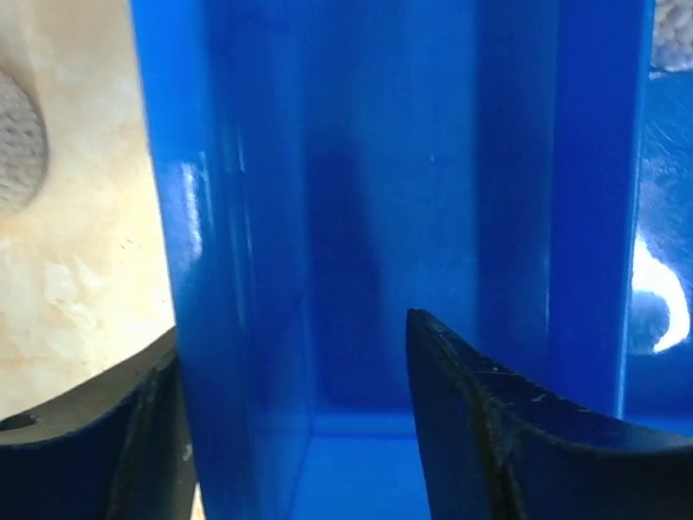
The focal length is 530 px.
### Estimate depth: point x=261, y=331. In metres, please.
About 0.121 metres.

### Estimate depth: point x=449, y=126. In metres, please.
About 0.167 metres.

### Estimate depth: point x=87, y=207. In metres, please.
About 0.187 metres.

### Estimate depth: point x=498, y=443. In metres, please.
About 0.086 metres.

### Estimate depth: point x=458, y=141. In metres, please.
About 0.168 metres.

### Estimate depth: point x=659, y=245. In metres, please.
About 0.171 metres.

